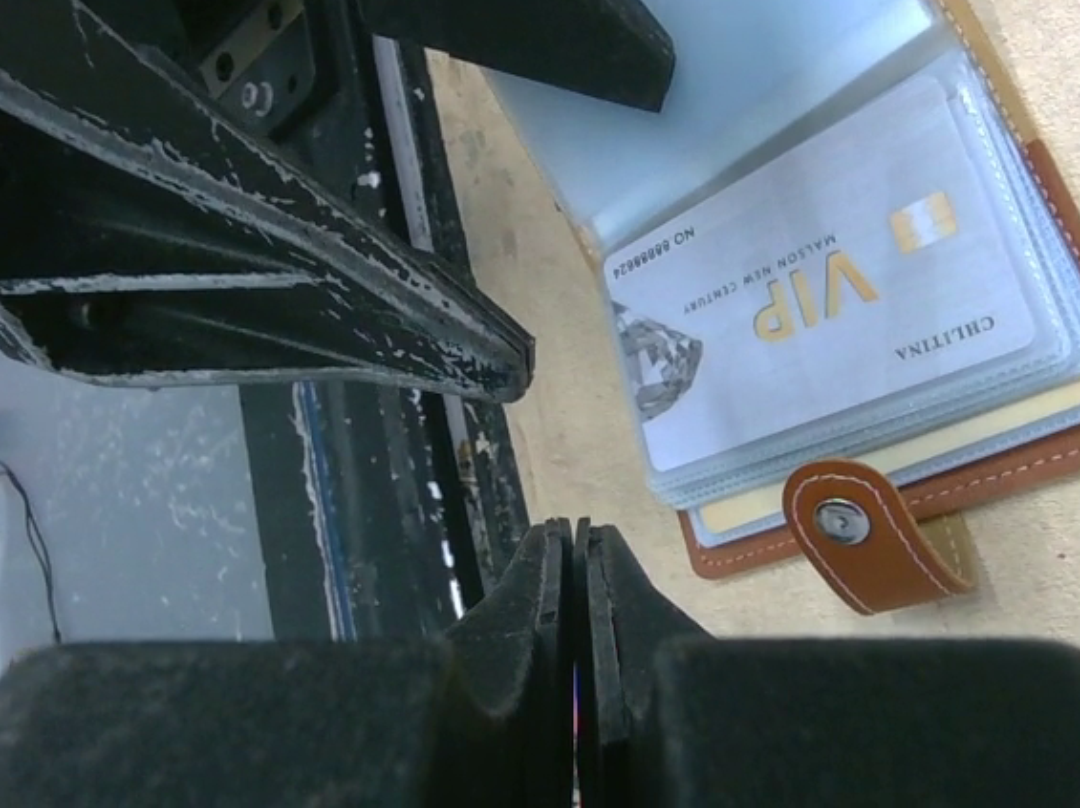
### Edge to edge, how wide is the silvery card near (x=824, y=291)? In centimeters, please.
5.4 cm.

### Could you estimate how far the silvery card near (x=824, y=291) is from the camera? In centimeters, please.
16.5 cm.

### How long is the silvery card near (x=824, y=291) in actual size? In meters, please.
0.086 m.

